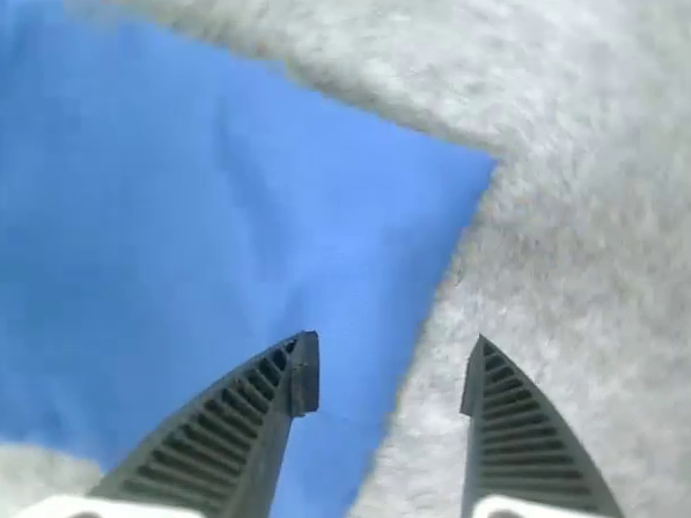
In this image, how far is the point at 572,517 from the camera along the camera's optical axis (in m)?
0.07

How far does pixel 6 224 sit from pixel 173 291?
0.07 meters

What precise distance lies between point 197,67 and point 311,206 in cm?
6.2

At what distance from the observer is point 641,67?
0.17 metres

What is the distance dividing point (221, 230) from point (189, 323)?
37 mm

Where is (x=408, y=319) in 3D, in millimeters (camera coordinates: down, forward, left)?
(22, 188, -23)

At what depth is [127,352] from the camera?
7.70 inches

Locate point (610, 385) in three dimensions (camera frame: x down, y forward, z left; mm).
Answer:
(45, 185, -94)

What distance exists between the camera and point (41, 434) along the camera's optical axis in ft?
0.66

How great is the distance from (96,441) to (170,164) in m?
0.11

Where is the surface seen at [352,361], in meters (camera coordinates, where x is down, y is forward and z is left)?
(0.038, 0.191, -0.003)

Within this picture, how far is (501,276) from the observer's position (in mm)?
183

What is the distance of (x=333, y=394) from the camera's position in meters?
0.19

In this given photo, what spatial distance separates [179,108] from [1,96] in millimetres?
65

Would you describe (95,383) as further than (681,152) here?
Yes

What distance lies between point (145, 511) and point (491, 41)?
168 mm

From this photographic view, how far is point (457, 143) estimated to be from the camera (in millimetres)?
180

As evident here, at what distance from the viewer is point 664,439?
18.4 centimetres

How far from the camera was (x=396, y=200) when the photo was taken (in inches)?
7.21
